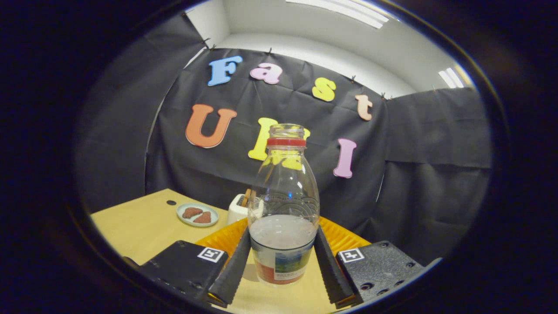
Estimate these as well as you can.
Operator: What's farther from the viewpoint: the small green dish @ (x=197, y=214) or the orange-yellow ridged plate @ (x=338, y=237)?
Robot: the small green dish
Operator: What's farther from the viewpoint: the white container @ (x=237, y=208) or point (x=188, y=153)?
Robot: point (x=188, y=153)
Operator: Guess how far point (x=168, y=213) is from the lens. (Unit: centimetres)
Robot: about 46.5 cm
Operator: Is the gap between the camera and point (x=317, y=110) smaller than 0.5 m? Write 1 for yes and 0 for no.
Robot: 0
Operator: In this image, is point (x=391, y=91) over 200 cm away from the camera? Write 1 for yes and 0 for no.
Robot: 0
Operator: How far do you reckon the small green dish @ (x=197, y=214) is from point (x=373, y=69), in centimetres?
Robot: about 222.1 cm
